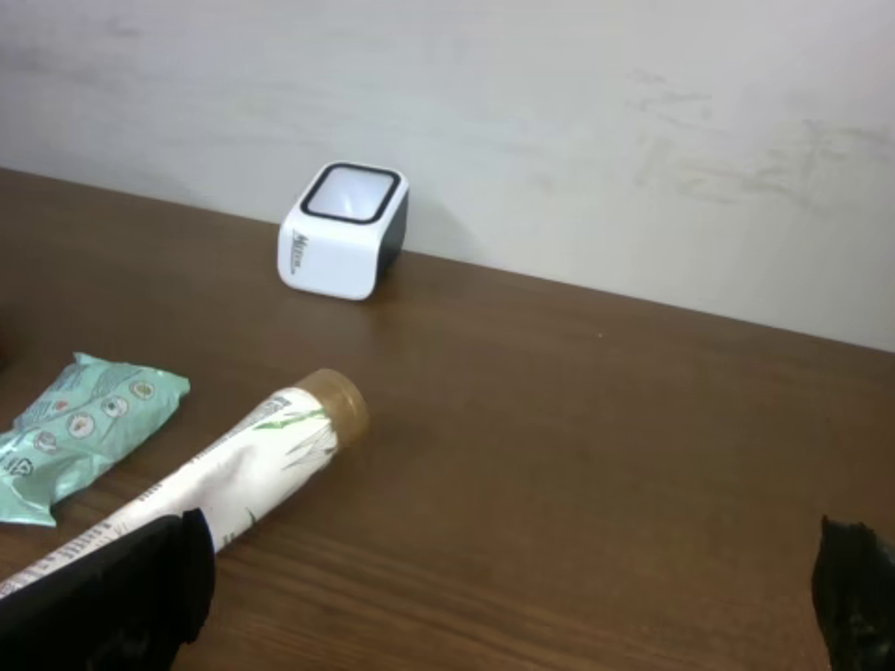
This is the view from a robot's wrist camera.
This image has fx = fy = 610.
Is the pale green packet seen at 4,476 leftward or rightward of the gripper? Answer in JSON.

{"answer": "left"}

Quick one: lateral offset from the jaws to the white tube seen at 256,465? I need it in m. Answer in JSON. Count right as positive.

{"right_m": -0.116}

